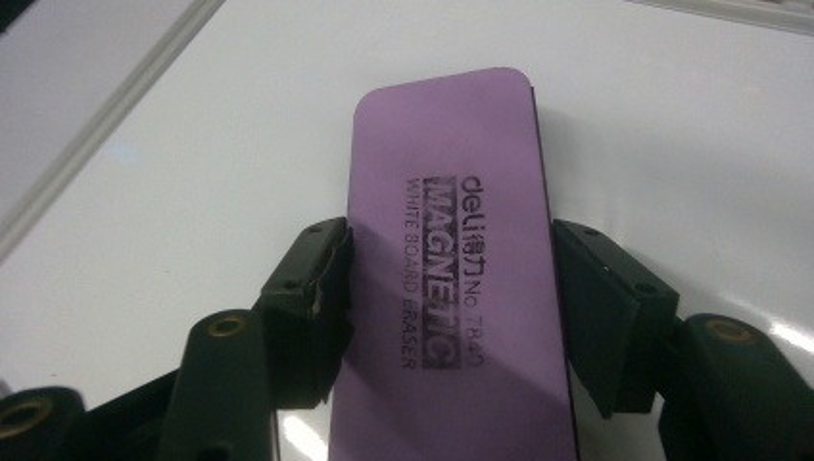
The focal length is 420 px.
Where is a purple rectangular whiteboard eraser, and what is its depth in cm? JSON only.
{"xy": [450, 390], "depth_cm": 7.8}
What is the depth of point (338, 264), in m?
0.084
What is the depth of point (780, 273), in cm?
10.3
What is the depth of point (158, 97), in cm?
19.6
